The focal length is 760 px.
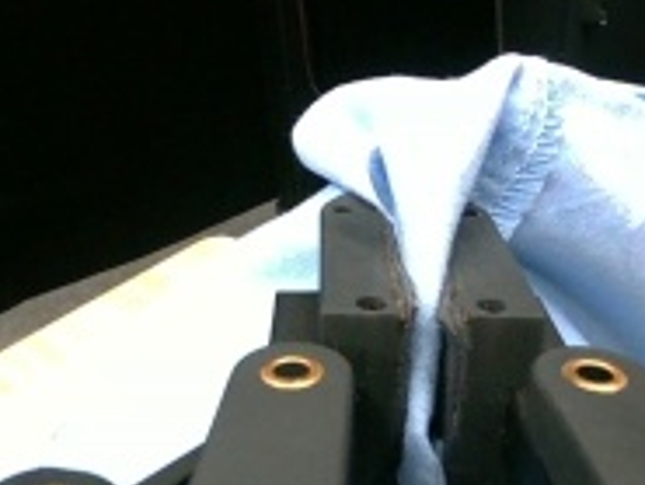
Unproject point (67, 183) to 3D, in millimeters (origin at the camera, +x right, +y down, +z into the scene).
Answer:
(-467, -110, 1393)

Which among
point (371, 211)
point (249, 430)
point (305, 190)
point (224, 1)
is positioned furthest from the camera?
point (305, 190)

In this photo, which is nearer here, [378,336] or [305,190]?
[378,336]

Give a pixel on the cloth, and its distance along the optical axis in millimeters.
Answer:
(570, 200), 125 millimeters

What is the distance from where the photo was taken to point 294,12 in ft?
4.785

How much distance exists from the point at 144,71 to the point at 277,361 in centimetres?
139.4

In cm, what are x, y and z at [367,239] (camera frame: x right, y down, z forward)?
(0.6, -0.1, 10.3)

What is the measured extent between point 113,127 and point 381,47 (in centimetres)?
54.4

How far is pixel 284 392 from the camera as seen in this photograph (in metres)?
0.071

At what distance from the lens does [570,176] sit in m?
0.124

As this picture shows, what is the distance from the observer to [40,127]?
4.317ft

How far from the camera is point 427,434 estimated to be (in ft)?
0.289

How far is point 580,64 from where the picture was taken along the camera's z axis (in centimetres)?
144.6

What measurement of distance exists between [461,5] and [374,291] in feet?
4.526

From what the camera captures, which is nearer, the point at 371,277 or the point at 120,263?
the point at 371,277

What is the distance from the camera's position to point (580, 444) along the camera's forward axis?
0.214 ft

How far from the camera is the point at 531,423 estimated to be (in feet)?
0.246
